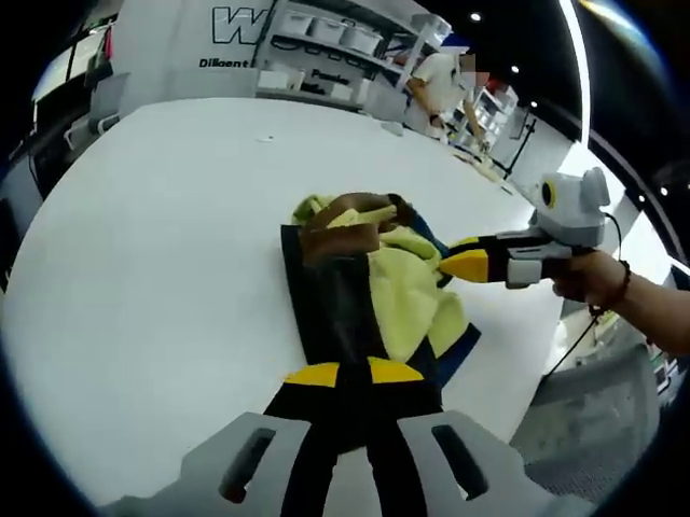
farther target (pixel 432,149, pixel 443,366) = pixel 432,149
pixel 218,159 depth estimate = 0.283 metres
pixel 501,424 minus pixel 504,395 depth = -0.024 metres
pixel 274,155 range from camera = 0.341 metres
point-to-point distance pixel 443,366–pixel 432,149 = 1.057 metres
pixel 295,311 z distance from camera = 0.159 metres
